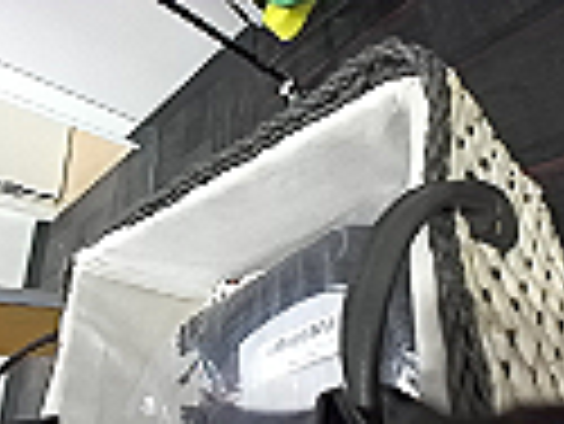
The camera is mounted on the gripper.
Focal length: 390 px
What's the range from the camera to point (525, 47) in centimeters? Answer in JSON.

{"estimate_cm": 72.4}

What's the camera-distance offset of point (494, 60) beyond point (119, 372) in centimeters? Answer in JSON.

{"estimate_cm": 41.0}

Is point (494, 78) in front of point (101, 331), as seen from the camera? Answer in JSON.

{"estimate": false}

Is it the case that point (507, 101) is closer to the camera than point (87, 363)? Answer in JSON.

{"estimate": false}

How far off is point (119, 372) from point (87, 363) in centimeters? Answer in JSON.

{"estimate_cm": 2.8}

